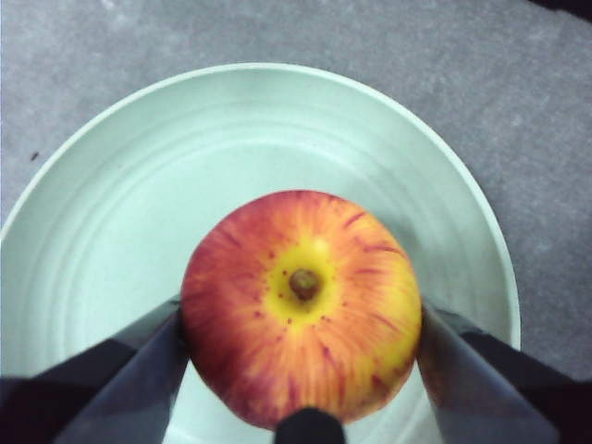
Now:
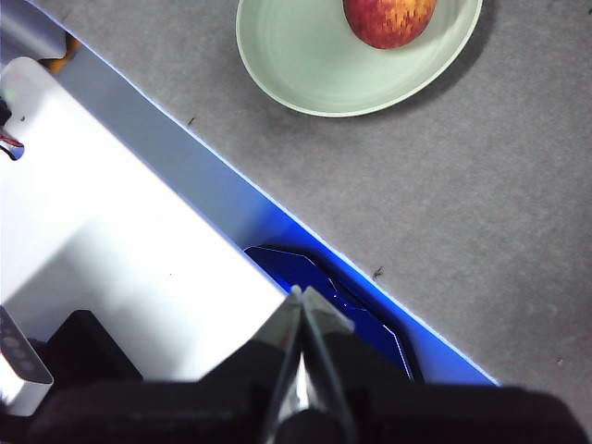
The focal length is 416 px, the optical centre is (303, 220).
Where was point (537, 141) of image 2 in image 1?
out of view
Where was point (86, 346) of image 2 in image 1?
out of view
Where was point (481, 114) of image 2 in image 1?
out of view
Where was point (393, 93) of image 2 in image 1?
out of view
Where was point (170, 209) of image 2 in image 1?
out of view
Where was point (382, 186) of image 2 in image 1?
out of view
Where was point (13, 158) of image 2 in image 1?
out of view
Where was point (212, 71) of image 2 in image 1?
out of view
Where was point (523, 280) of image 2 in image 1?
out of view
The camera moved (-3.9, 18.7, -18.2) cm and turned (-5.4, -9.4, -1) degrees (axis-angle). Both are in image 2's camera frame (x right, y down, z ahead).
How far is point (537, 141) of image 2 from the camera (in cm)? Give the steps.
Match in image 1: out of view, so can't triangulate
Depth by eye: about 29.9 cm
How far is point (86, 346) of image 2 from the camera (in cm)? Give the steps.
Match in image 1: out of view, so can't triangulate
Depth by eye: about 36.1 cm
